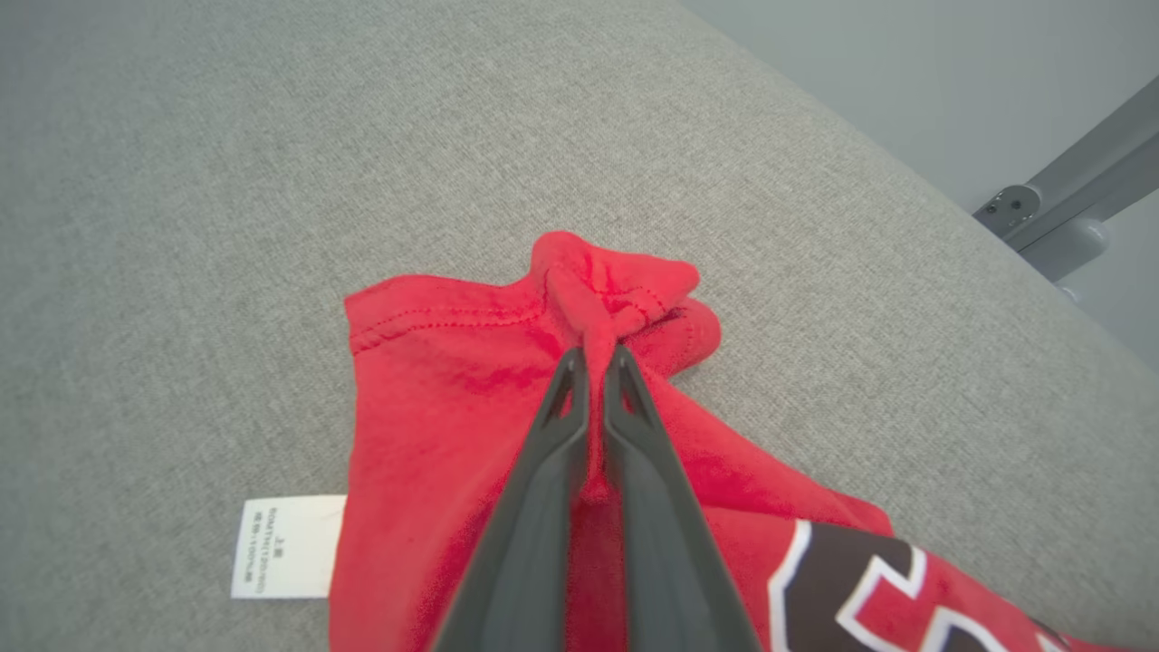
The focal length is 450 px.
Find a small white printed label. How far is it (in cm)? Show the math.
Pixel: (292, 526)
Endpoints: (288, 497), (288, 598)
Size in the image = 598 - 497 = 101 px
Real size ≈ 2.7 cm
Distance from the camera = focal length · real size / size in the image = 450 · 2.7 / 101 = 12.0 cm
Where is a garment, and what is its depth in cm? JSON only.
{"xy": [460, 342], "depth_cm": 13.6}
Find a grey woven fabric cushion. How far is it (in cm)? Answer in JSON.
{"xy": [272, 152], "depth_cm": 18.2}
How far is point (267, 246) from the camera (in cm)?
16.3
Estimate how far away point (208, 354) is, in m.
0.146
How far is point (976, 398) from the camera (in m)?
0.158
